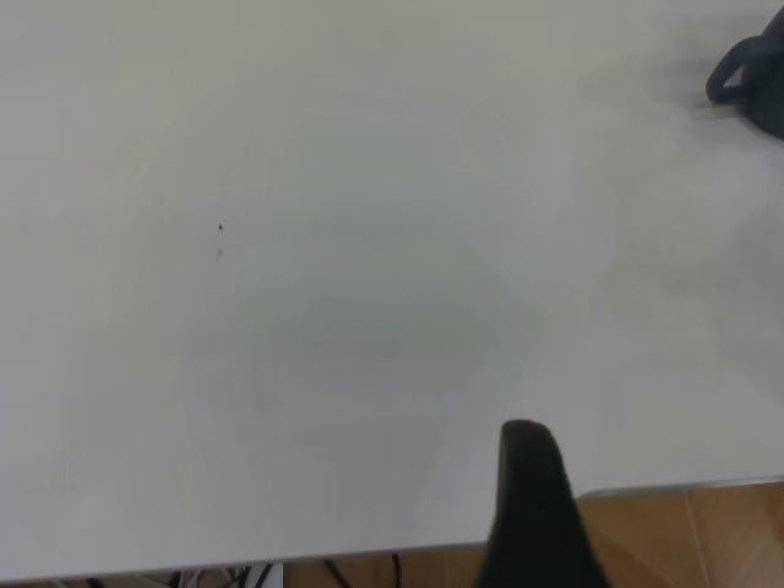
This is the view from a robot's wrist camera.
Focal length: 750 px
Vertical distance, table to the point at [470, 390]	0.0 cm
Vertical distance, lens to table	47.1 cm
